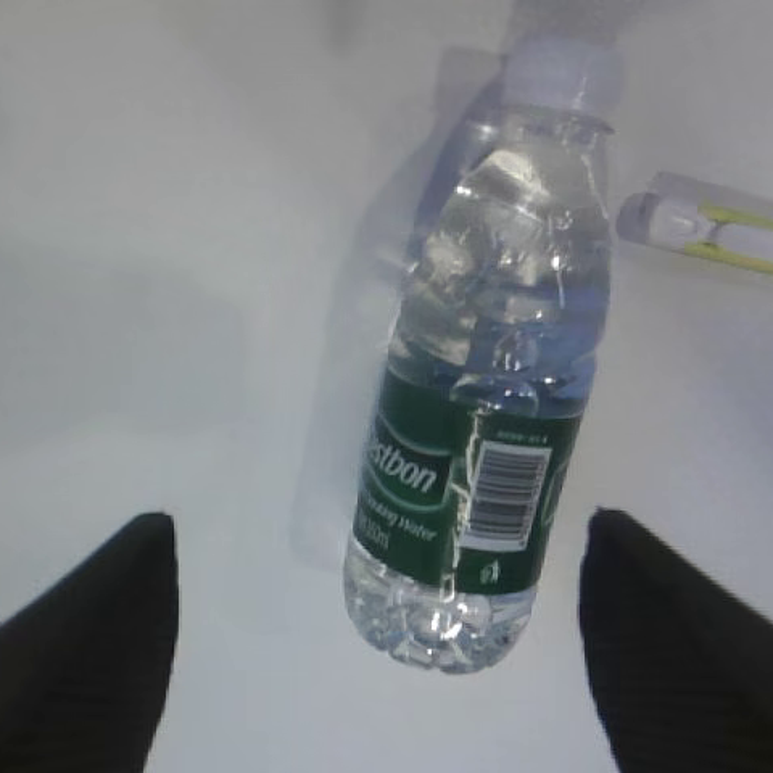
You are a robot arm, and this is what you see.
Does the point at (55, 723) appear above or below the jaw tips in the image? below
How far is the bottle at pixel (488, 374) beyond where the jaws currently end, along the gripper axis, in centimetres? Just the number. 10.0
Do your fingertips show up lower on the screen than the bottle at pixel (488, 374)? yes
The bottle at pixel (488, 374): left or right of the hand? right
